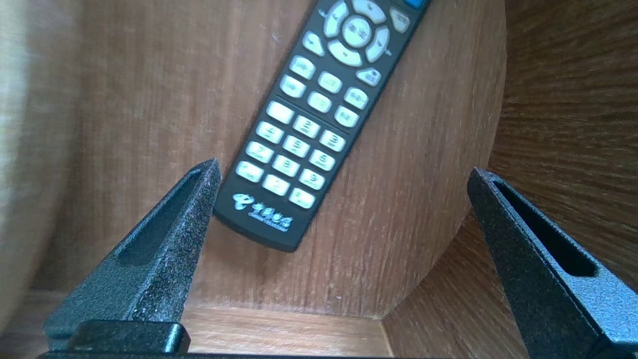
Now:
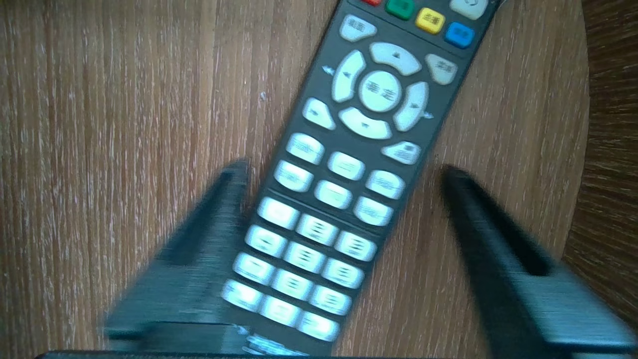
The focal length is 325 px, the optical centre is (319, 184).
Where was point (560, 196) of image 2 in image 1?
[486, 126]
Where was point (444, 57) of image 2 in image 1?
[401, 12]
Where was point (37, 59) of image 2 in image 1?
[106, 0]
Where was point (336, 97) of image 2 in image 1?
[326, 33]
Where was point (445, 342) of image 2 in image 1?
[401, 233]
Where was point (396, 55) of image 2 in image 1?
[369, 7]
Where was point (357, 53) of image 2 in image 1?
[342, 3]
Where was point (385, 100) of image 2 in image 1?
[360, 38]
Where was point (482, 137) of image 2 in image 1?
[432, 78]
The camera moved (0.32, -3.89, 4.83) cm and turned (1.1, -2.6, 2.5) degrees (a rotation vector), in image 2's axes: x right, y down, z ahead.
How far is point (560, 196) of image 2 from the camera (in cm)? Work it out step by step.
Match in image 1: (486, 126)
Lens distortion: small
Without the rotation = (486, 126) rotated by (-1.1, 2.6, -2.5) degrees = (502, 123)
Parallax in y = 123 - 196 = -73 px
Pixels from centre = 123 - 184 = -61 px
Depth = (focal length * move down - pixels from centre * move ahead) / parallax = (325 * (-3.89) - (-61) * 4.83) / (-73) = (-1264.25 - (-294.63)) / (-73) = -969.62 / (-73) = 13.3 cm
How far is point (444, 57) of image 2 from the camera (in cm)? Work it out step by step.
Match in image 1: (401, 12)
Lens distortion: small
Without the rotation = (401, 12) rotated by (-1.1, 2.6, -2.5) degrees = (408, 14)
Parallax in y = 14 - 57 = -43 px
Pixels from centre = 14 - 184 = -170 px
Depth = (focal length * move down - pixels from centre * move ahead) / parallax = (325 * (-3.89) - (-170) * 4.83) / (-43) = (-1264.25 - (-821.1)) / (-43) = -443.15 / (-43) = 10.3 cm
